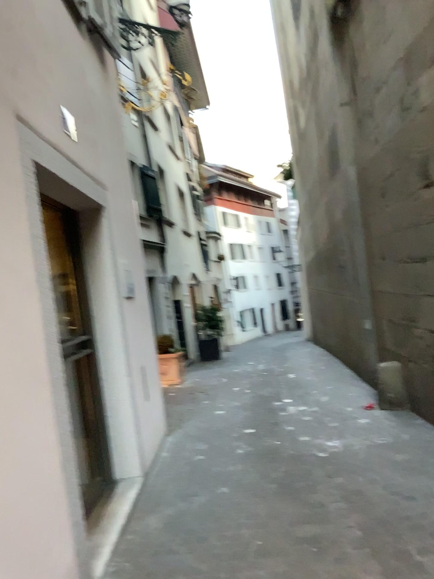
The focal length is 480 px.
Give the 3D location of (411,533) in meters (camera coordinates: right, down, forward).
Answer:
(1.01, 1.30, 2.50)

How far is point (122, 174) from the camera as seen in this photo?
14.6 feet

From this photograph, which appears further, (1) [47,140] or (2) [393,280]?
(2) [393,280]

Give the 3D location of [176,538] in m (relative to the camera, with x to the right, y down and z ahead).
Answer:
(-0.22, 1.44, 2.72)

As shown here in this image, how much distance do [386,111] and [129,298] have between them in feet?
9.77

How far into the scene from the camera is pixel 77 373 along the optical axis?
360cm

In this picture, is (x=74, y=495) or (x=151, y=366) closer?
(x=74, y=495)

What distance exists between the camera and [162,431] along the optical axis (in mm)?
4633

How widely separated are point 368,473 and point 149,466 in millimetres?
1716

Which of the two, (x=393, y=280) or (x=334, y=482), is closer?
(x=334, y=482)

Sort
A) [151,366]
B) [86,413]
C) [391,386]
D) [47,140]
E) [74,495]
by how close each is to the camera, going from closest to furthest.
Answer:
[74,495]
[47,140]
[86,413]
[151,366]
[391,386]

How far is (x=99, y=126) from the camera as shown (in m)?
3.82

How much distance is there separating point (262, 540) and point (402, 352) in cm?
264

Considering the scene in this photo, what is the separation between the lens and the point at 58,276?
3.52 m

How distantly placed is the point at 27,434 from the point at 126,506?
65.5 inches

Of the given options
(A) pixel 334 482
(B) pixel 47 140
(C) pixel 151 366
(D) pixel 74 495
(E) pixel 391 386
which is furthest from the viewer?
(E) pixel 391 386

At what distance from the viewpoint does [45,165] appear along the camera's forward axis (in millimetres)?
2445

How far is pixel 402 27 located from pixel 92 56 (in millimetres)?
2564

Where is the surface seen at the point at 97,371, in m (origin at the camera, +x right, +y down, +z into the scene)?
(-0.89, 0.65, 3.59)

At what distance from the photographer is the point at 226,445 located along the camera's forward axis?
4332mm

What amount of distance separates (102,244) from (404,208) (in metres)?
2.64

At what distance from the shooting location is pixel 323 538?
2561 mm

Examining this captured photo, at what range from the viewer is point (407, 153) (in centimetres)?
417
